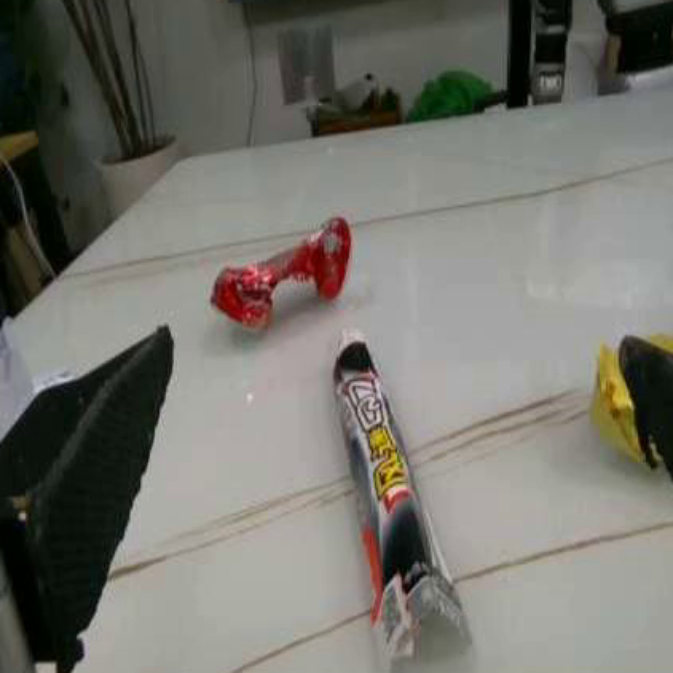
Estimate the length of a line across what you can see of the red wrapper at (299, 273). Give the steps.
True span ≈ 11.8 cm
Endpoints: (220, 311), (350, 250)
Span in the image = √((350 − 220)² + (311 − 250)²) = 144 px
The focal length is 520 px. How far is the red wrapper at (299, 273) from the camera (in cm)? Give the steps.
Distance = focal length × true span ÷ span in the image = 520 × 11.8 ÷ 144 = 42.6 cm
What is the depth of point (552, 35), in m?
0.924
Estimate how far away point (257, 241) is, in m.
0.606
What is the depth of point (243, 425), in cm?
36.7
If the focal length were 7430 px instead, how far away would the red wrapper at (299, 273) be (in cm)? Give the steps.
Distance = focal length × true span ÷ span in the image = 7430 × 11.8 ÷ 144 = 608.8 cm
